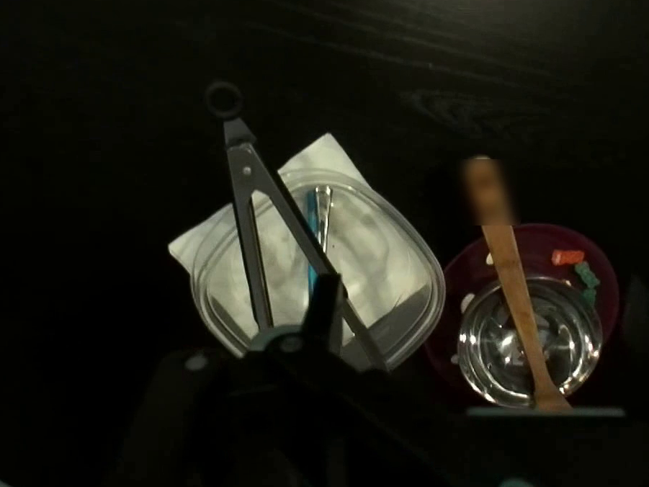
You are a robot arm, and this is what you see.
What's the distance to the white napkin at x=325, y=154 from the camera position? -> 42.1 cm
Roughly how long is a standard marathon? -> A standard marathon is about 42.2 kilometres long.
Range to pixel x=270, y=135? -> 42.1 cm
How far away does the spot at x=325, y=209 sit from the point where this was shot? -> 43.4 cm
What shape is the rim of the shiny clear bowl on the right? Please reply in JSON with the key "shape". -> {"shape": "round"}
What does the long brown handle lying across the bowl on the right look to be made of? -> It looks like it is made of wood.
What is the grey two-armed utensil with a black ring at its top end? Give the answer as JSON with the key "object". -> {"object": "tongs"}
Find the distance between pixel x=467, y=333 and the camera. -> 44.8 cm
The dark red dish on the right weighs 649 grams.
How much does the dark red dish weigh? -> 649 grams
